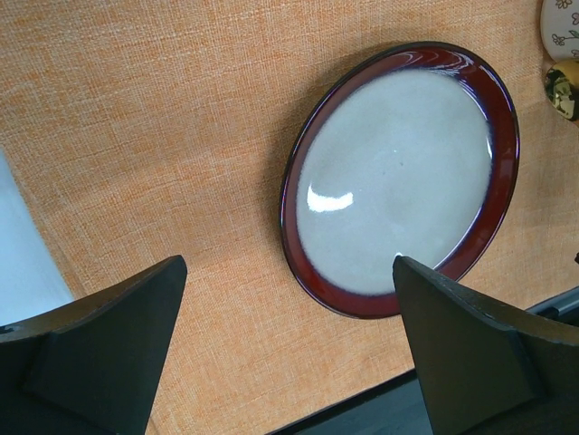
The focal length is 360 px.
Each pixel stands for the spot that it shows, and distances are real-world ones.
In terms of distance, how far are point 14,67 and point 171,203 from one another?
0.314ft

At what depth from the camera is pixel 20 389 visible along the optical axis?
0.199 feet

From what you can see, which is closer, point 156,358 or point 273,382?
point 156,358

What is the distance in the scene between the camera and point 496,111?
259mm

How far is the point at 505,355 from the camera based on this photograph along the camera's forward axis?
0.072 metres

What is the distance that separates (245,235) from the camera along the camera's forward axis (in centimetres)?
23.8

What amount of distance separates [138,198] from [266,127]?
8.6cm

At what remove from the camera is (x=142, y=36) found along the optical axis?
0.173 m

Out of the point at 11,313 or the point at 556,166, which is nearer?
the point at 11,313

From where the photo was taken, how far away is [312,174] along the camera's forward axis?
23.1cm

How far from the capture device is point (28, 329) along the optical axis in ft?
0.244

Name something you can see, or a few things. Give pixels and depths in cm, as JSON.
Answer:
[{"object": "plate", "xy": [398, 181], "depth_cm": 25.9}]

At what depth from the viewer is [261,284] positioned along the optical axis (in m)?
0.257

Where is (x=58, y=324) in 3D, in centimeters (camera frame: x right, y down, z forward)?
(-5.2, 2.2, 7.7)

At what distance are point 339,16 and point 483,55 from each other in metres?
0.121

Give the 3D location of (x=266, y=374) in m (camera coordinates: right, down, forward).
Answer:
(-0.020, 0.121, 0.282)

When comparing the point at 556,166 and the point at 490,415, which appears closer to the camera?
the point at 490,415

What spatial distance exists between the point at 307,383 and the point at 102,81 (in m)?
0.261
